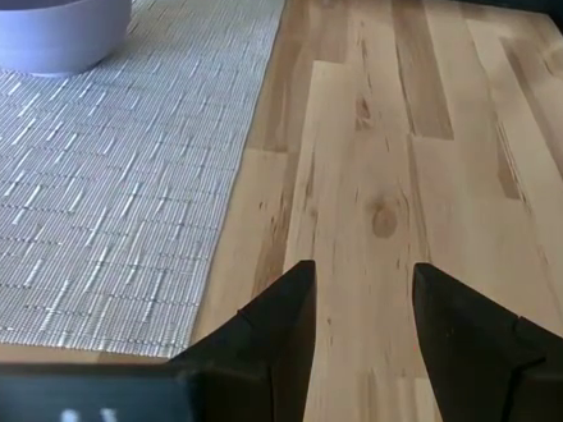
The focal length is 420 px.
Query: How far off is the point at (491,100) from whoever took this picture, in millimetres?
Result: Approximately 393 millimetres.
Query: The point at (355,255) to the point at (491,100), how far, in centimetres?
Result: I'd say 24.8 centimetres.
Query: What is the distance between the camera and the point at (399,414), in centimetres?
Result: Somewhere near 20.5 centimetres.
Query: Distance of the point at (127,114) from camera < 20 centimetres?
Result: no
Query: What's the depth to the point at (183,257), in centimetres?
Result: The depth is 26.6 centimetres.
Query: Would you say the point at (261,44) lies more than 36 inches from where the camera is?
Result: no
